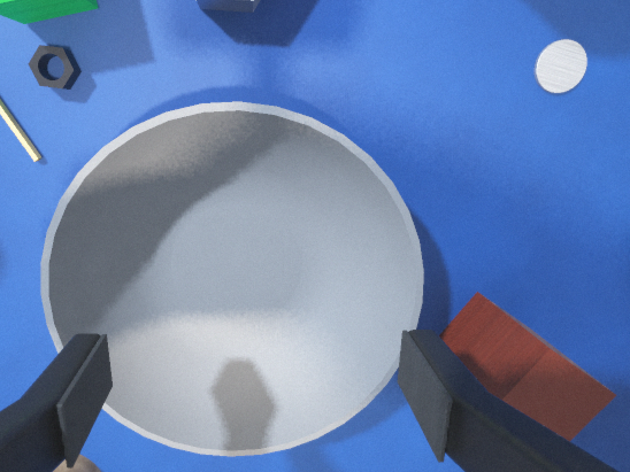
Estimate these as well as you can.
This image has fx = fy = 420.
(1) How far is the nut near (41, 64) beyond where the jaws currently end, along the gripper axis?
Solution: About 6.7 centimetres along the axis.
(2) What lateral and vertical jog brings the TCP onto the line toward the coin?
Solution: Approximately 13.4 centimetres right and 9.6 centimetres up.
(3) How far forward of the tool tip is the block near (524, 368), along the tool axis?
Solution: About 2.1 centimetres along the axis.
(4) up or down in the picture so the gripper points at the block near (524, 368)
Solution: Down, in the image.
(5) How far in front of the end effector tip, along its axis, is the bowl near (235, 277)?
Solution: Looks like 6.6 centimetres.
